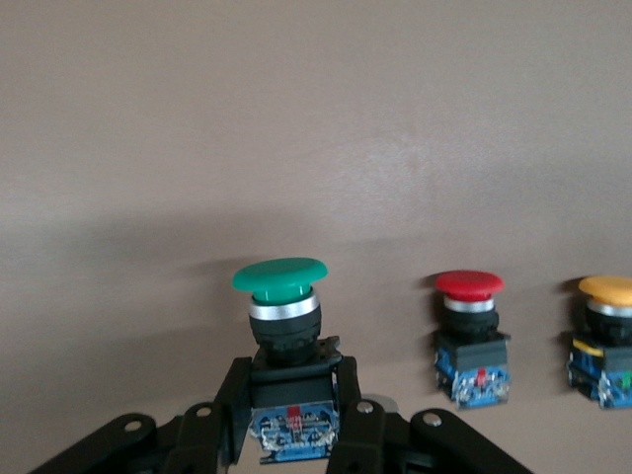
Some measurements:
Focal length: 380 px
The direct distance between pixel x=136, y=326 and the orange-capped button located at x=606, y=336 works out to 29 cm.
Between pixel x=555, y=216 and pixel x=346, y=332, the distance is 16 cm.
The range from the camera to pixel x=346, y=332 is 24 cm.
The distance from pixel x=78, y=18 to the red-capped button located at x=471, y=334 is 29 cm.
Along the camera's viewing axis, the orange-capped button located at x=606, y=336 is 24 cm out.
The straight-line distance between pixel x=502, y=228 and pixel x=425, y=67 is 11 cm.
